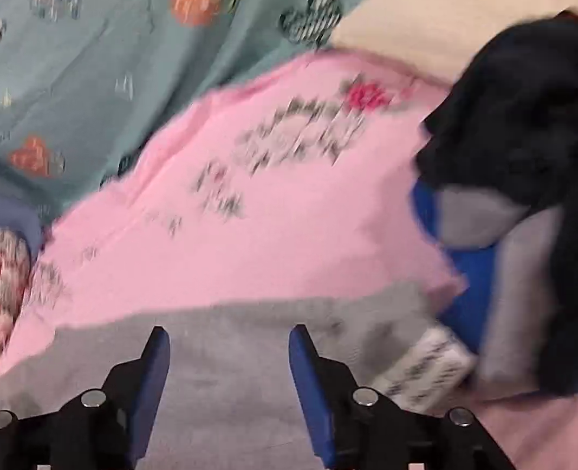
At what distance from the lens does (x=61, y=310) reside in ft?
1.671

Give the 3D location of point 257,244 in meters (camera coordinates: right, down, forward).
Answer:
(-0.034, 0.010, 0.363)

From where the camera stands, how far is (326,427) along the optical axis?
0.229 ft

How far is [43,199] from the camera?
0.777 m

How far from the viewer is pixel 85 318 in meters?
0.446

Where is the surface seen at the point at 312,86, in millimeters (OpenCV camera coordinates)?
(48, -252, 531)

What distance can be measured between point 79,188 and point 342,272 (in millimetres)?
802

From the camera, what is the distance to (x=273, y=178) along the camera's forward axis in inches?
16.93

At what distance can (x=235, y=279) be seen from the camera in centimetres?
34.0

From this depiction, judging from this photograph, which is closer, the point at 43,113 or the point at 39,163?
the point at 43,113

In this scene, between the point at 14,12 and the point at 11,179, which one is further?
the point at 11,179

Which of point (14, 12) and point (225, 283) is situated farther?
point (14, 12)

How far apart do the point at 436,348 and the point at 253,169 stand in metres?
0.391

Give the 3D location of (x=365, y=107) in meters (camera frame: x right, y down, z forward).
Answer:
(0.113, -0.178, 0.438)

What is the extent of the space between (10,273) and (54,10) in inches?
26.47

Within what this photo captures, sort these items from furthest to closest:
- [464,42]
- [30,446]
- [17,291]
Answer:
[17,291] → [464,42] → [30,446]

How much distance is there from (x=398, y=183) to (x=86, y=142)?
2.334 feet

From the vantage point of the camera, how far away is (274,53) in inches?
25.21

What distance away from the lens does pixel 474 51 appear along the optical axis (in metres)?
0.293

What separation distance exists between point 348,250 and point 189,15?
56.9 cm

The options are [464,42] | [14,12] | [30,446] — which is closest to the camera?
[30,446]

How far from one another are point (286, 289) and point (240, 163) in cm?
25.9

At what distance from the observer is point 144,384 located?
78 millimetres
